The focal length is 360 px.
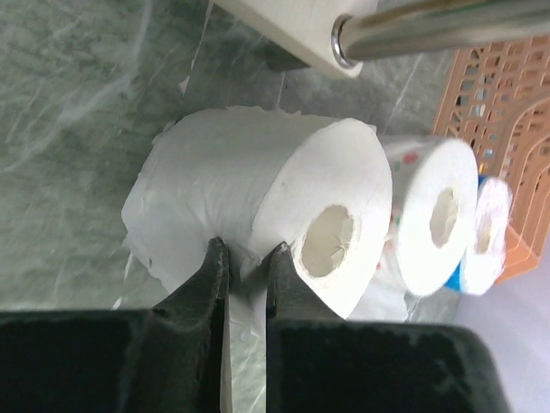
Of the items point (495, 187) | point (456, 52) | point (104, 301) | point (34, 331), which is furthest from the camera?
point (456, 52)

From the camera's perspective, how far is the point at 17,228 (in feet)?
0.570

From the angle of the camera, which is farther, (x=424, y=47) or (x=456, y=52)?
(x=456, y=52)

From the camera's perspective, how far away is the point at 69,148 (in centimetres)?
18.3

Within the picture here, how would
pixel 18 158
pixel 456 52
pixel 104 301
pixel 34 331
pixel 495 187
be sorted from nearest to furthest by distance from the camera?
pixel 34 331
pixel 18 158
pixel 104 301
pixel 495 187
pixel 456 52

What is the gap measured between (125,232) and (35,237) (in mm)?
46

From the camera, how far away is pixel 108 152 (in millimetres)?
196

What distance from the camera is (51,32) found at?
170mm

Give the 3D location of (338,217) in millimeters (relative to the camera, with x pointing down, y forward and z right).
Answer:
(5, 172, 31)

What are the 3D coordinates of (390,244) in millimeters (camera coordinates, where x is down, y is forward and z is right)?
(22, 206, 67)

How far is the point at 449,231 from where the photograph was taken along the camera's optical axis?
24.9 cm

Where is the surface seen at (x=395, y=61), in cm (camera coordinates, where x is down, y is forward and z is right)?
(-15.0, 36.6, 12.5)

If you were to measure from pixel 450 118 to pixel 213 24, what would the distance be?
324 millimetres

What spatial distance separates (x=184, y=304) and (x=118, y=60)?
0.163 metres

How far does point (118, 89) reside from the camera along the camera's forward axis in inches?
7.65

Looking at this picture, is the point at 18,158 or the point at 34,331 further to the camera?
the point at 18,158

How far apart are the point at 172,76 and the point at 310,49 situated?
8.4 centimetres

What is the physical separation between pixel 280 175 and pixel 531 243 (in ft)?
1.844

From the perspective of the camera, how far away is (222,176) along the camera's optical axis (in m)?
0.145

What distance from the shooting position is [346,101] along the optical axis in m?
0.326

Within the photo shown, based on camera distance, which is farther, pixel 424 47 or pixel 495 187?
pixel 495 187

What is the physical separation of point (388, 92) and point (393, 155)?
0.185 metres

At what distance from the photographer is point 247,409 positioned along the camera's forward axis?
306 mm
